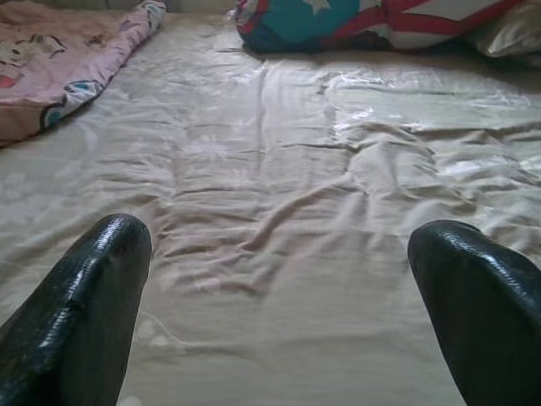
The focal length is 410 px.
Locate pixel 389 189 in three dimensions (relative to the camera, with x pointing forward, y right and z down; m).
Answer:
(0.601, 0.173, -0.019)

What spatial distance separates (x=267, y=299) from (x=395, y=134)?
458 millimetres

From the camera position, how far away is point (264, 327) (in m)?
0.394

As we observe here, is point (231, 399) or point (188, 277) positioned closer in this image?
point (231, 399)

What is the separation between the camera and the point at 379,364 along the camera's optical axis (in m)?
0.366

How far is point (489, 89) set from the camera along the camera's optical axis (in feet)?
3.035

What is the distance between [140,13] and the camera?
1140 millimetres

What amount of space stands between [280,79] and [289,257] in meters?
0.580

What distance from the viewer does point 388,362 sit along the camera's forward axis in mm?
368

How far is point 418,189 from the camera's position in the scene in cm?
60.3

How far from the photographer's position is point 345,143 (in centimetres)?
71.5

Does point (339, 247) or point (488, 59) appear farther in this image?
point (488, 59)

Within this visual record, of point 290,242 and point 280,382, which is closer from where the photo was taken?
point 280,382

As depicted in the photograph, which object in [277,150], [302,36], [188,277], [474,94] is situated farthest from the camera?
[302,36]

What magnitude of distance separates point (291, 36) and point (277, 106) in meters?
0.342

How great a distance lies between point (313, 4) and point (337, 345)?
91.1 centimetres

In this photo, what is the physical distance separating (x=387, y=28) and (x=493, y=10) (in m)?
0.242

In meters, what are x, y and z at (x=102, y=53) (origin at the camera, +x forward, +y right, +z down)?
(0.938, -0.397, -0.352)

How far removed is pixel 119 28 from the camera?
110.4 cm

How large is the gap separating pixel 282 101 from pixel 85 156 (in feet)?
1.335

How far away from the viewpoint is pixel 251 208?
0.550 metres

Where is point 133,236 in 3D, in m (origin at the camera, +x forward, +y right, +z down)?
(0.093, -0.032, 0.008)

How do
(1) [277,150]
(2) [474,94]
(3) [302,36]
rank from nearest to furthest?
(1) [277,150] → (2) [474,94] → (3) [302,36]
